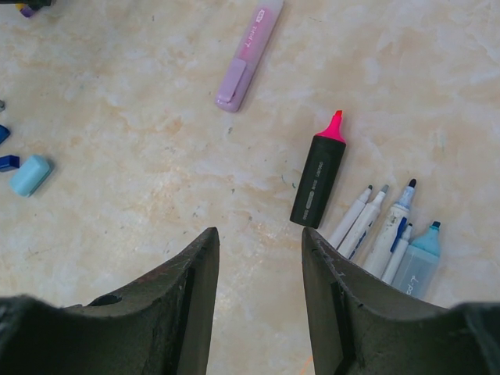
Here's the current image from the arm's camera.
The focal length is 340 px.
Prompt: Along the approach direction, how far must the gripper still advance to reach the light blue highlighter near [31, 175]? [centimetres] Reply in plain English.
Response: 14.6 cm more.

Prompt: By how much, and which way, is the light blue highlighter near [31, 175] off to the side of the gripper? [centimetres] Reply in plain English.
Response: Should be 23.3 cm left.

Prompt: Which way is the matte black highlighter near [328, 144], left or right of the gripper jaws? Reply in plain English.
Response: The answer is right.

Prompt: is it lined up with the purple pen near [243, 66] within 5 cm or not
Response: yep

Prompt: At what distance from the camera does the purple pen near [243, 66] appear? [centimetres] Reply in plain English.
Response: Around 30.0 cm.

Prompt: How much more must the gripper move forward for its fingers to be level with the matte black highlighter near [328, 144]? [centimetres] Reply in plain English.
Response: About 12.2 cm along the axis.

